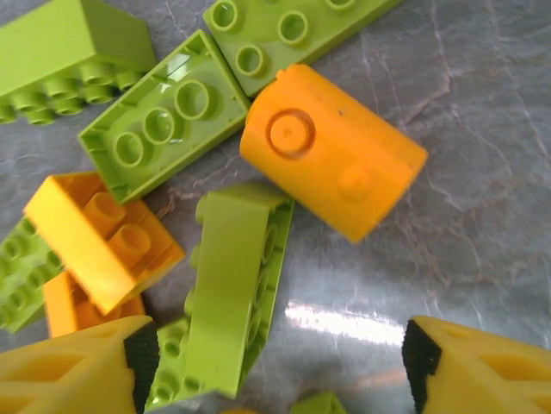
Operator: Which edge should a side-to-side scan start from, left or right, if the lime green brick at pixel (228, 294) is meant to come after the orange brick at pixel (331, 151)?
Robot: Right.
Operator: Which direction, left or right in the image, do you nudge the orange brick at pixel (331, 151) to move it nearer the lime green brick at pixel (228, 294)?
Robot: Left.
